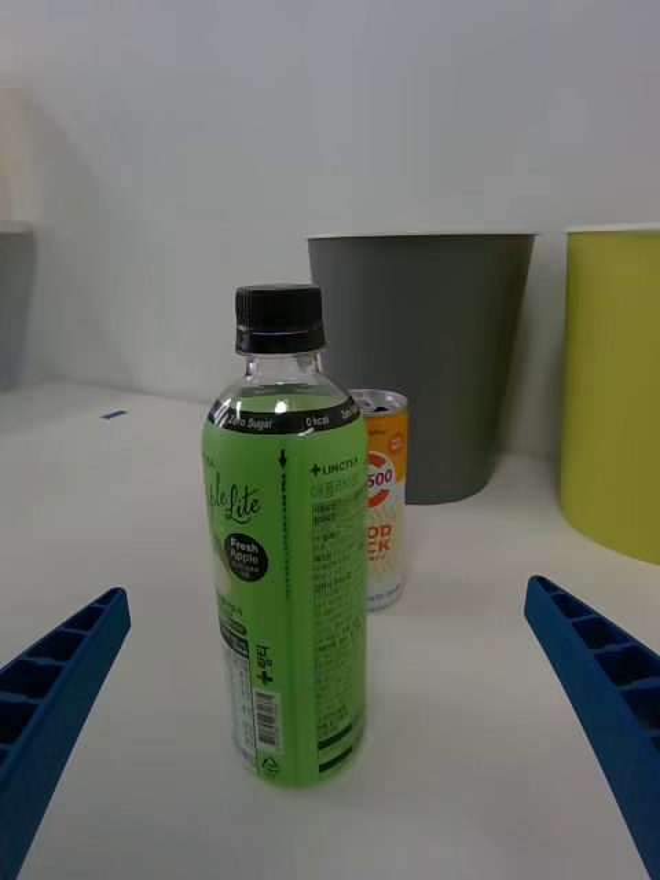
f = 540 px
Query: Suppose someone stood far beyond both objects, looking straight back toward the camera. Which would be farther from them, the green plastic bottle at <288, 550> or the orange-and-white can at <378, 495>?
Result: the green plastic bottle
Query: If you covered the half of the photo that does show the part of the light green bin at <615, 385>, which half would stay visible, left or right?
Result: left
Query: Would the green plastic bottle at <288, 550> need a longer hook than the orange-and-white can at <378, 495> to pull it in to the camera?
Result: no
